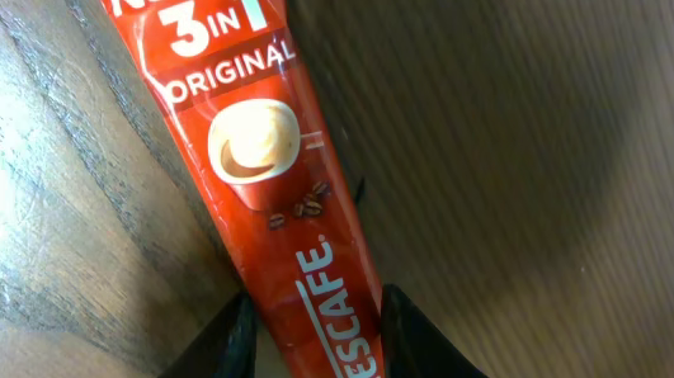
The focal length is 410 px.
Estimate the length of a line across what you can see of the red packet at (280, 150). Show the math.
Physical size ≈ 2.7 cm
Endpoints: (199, 189), (327, 129)
Size in the image = √((327 - 199)² + (189 - 129)²) = 141 px
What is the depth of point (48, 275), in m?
0.081
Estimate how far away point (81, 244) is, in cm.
8.2
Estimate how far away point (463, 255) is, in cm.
11.5
